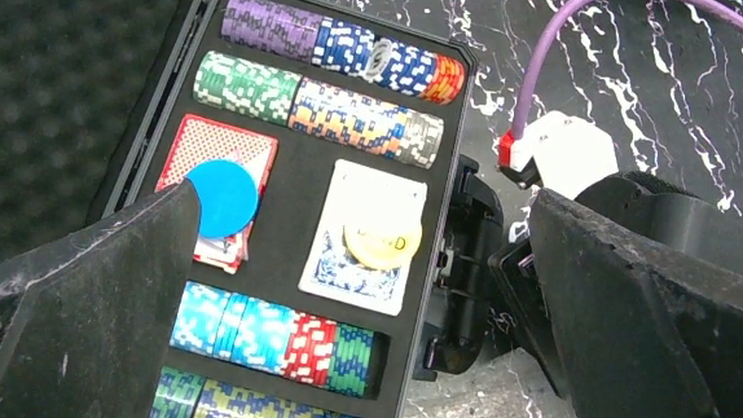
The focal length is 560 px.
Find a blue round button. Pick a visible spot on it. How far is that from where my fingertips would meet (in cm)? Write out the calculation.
Where the fingertips would meet: pixel (360, 197), depth: about 14.9 cm
Blue round button: pixel (224, 184), depth: about 35.0 cm
Forward = object depth - fingertip depth = 35.0 - 14.9 = 20.1 cm
Right of the fingertips: about -8.8 cm
Down from the fingertips: about 1.6 cm
Straight-line distance = sqrt(forward^2 + right^2 + down^2) = sqrt(20.1^2 + (-8.8)^2 + 1.6^2) = 22.0 cm
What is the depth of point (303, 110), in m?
0.38
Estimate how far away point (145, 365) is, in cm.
11.7
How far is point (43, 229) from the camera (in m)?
0.34
